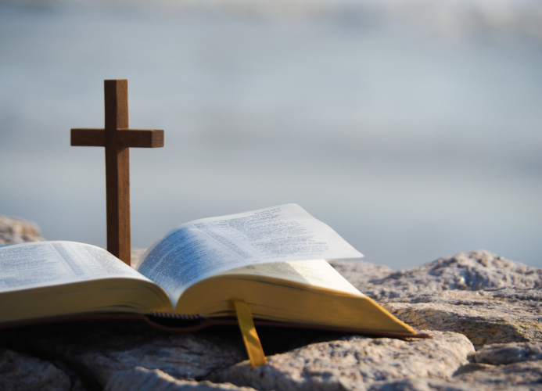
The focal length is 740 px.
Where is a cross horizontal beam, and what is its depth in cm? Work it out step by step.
Position in the image: (120, 138)
Endpoints: (71, 137), (163, 138)
Size in pixels = √((163 - 71)² + (138 - 137)²) = 92 px
Physical size ≈ 6.7 cm
Distance = focal length · physical size / size in pixels = 740 · 6.7 / 92 = 53.9 cm
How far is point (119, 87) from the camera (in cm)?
54.0
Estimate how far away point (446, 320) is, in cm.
45.6
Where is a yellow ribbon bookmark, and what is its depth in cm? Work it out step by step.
Position in the image: (249, 334)
Endpoints: (238, 301), (260, 365)
Size in pixels = √((260 - 238)² + (365 - 301)²) = 68 px
Physical size ≈ 3.5 cm
Distance = focal length · physical size / size in pixels = 740 · 3.5 / 68 = 38.1 cm
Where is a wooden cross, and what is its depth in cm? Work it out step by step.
Position in the image: (118, 163)
Endpoints: (115, 80), (123, 261)
Size in pixels = √((123 - 115)² + (261 - 80)²) = 181 px
Physical size ≈ 13.2 cm
Distance = focal length · physical size / size in pixels = 740 · 13.2 / 181 = 54.0 cm
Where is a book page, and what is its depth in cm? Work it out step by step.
Position in the image: (239, 245)
Endpoints: (139, 265), (333, 231)
Size in pixels = √((333 - 139)² + (265 - 231)²) = 197 px
Physical size ≈ 11.5 cm
Distance = focal length · physical size / size in pixels = 740 · 11.5 / 197 = 43.2 cm
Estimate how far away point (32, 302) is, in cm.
37.6
